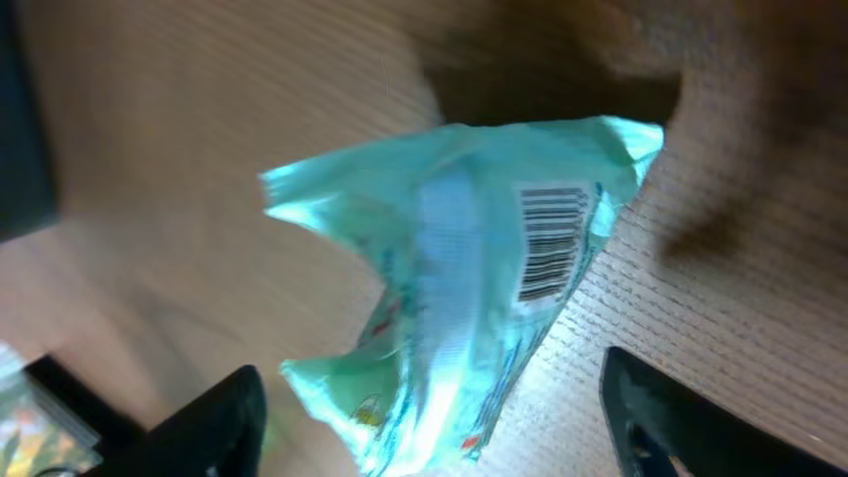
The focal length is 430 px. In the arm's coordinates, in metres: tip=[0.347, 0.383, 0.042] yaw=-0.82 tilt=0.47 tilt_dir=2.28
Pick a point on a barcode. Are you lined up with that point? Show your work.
Barcode: at (554, 206)
Spot straight below the gripper: (423, 388)
Offset right in the picture ≈ 0.019 m
Offset up in the picture ≈ 0.040 m
Picture right, in the arm's axes = (cos(yaw), sin(yaw)) = (cos(-0.82), sin(-0.82)) = (0.682, -0.731)
Picture up, in the arm's axes = (-sin(yaw), cos(yaw)) = (0.731, 0.682)
Move = offset right × picture right + offset up × picture up = 0.019 × (0.682, -0.731) + 0.040 × (0.731, 0.682) = (0.042, 0.013) m
Goal = tip + move = (0.347, 0.383) + (0.042, 0.013) = (0.389, 0.396) m
Distance to move = √(0.042² + 0.013²) = 0.044 m
Lined up (within 0.02 m)? 0.044 ≥ 0.02, so no
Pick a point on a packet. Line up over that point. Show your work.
Packet: at (475, 210)
Spot straight below the gripper: (423, 388)
Offset right in the picture ≈ 0.006 m
Offset up in the picture ≈ 0.041 m
Picture right, in the arm's axes = (cos(yaw), sin(yaw)) = (cos(-0.82), sin(-0.82)) = (0.682, -0.731)
Picture up, in the arm's axes = (-sin(yaw), cos(yaw)) = (0.731, 0.682)
Move = offset right × picture right + offset up × picture up = 0.006 × (0.682, -0.731) + 0.041 × (0.731, 0.682) = (0.034, 0.024) m
Goal = tip + move = (0.347, 0.383) + (0.034, 0.024) = (0.381, 0.407) m
Distance to move = √(0.034² + 0.024²) = 0.042 m
Already lined up (within 0.02 m)? 0.042 ≥ 0.02, so no
